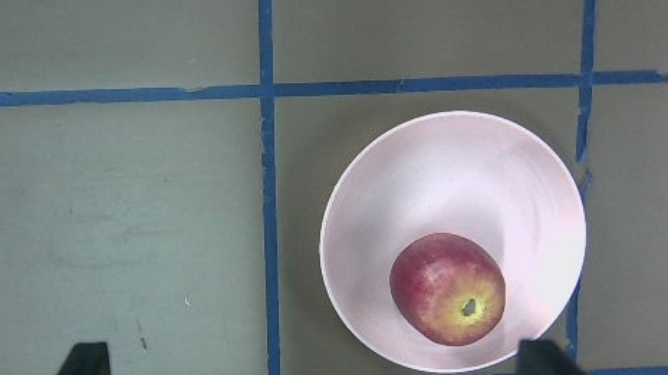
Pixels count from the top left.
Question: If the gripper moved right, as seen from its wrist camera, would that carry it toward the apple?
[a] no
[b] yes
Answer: b

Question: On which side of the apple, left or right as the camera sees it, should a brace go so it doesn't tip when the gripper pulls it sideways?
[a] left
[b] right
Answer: a

